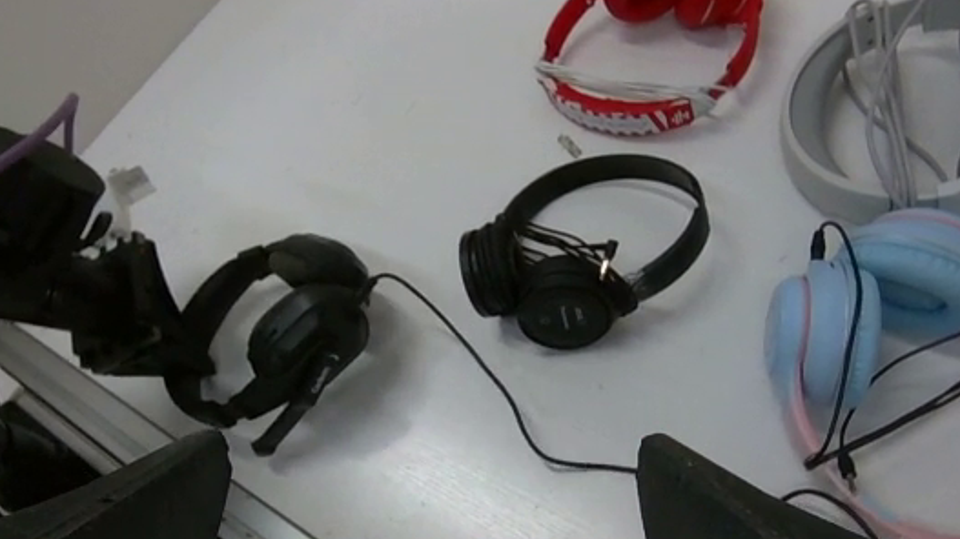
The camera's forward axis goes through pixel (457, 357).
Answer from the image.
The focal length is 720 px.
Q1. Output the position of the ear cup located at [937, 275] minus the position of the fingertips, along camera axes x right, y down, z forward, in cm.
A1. [27.9, -6.5, 25.2]

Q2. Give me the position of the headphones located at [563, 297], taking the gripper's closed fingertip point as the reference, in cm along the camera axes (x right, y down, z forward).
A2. [7.8, -5.9, 33.6]

